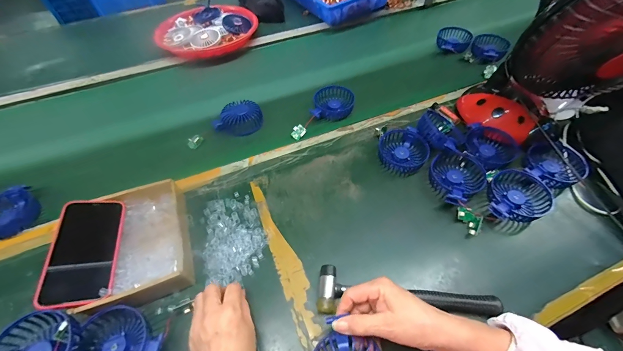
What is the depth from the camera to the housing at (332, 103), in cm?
62.9
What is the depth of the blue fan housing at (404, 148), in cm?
54.0
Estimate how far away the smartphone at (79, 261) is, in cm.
39.5
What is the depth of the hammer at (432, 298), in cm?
38.8
